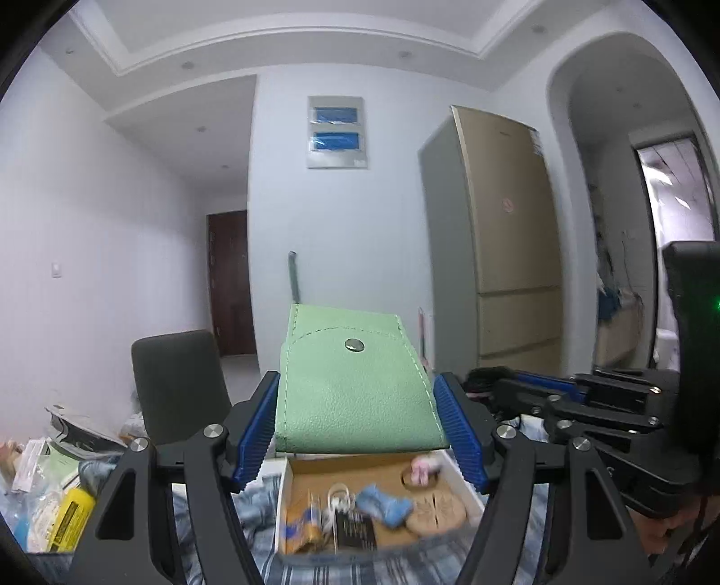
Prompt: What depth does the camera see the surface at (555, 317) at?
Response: About 1.07 m

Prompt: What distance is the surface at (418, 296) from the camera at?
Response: About 1.48 m

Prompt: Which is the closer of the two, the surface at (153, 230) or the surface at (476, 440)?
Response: The surface at (476, 440)

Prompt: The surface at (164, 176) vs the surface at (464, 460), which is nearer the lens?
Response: The surface at (464, 460)

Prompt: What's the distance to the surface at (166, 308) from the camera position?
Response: About 2.42 m

